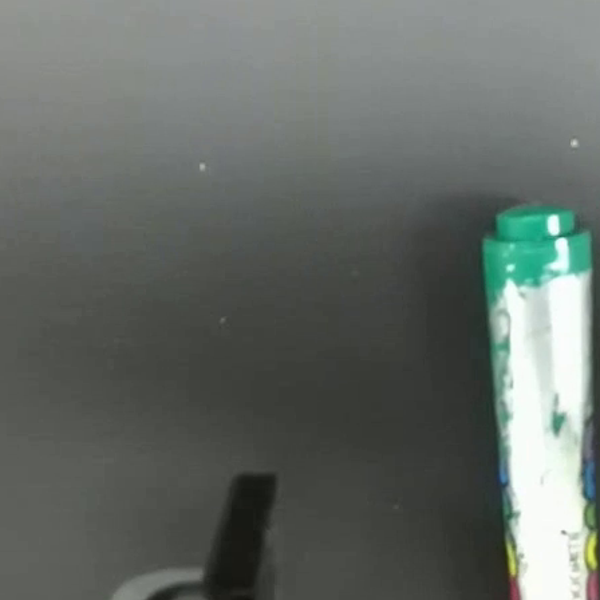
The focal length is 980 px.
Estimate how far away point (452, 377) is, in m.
0.200
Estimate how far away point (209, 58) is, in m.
0.183
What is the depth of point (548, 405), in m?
0.182
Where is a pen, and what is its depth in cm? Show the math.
Position in the image: (548, 457)
Opposite edges: (499, 465), (593, 463)
Size in pixels = sqrt((593 - 499)^2 + (465 - 463)^2) = 94 px
Real size: about 1.8 cm
Depth = focal length * real size / size in pixels = 980 * 1.8 / 94 = 18.8 cm
